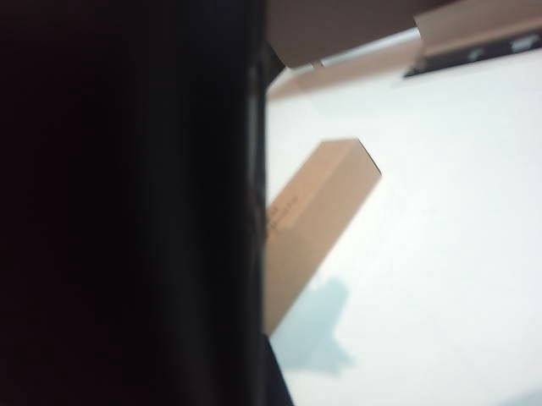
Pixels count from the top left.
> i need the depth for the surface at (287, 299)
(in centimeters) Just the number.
42.4
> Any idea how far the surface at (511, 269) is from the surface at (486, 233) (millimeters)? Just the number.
46
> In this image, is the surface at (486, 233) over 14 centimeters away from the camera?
yes
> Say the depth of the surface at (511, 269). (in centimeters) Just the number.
30.9
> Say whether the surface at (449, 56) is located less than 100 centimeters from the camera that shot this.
yes
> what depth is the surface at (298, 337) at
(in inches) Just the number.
15.5
